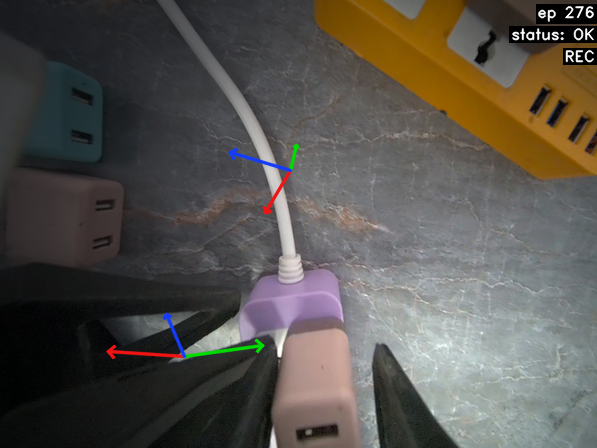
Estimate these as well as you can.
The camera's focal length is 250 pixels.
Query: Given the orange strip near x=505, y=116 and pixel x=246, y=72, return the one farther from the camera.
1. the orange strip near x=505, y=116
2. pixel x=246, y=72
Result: 2.
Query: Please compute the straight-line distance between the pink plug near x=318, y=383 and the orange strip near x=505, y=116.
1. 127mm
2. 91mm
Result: 1.
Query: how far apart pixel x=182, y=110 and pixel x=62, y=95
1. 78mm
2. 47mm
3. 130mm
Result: 2.
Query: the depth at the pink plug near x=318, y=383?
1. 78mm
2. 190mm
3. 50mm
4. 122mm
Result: 1.
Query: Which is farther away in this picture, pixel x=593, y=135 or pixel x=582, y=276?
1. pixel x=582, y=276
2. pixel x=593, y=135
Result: 1.
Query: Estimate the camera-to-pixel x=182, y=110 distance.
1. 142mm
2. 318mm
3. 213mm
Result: 1.
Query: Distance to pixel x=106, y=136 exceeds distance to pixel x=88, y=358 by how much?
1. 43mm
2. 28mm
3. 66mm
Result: 1.
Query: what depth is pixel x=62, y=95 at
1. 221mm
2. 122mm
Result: 2.
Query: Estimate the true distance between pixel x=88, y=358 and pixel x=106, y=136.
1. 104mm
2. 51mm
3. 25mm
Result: 1.
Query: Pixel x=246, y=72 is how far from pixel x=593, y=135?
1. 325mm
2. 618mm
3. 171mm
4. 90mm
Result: 3.
